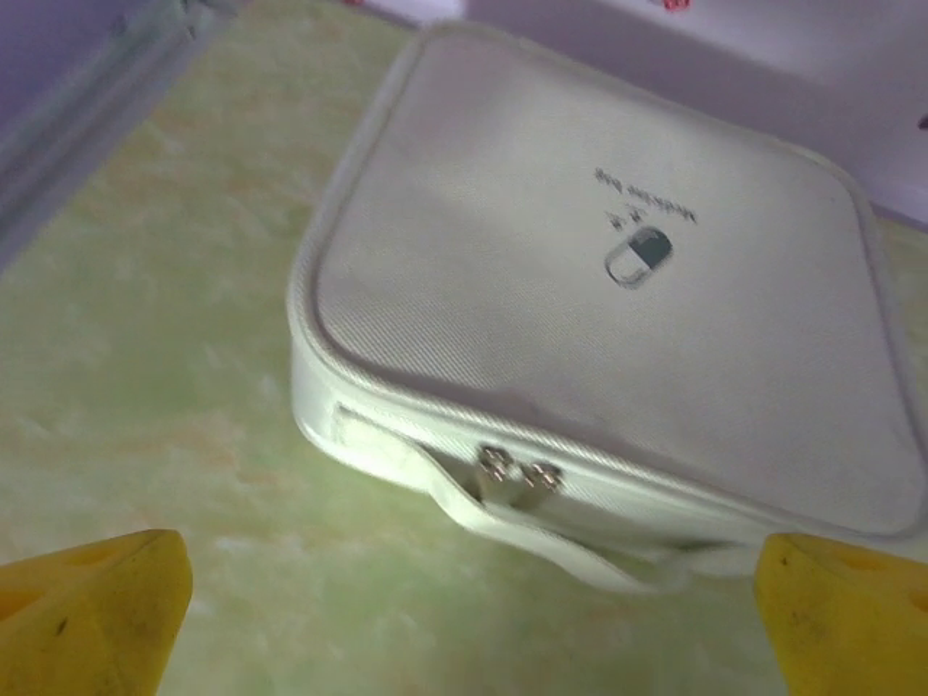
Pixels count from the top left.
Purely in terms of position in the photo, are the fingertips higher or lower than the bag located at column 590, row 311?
Lower.

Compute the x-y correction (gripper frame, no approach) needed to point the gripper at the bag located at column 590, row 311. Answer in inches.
1.8 to the right, 0.8 down

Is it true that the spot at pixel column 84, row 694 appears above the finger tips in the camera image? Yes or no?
No.

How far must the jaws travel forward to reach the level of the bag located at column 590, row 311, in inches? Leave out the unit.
5.0

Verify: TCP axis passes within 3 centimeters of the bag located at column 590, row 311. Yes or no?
No.

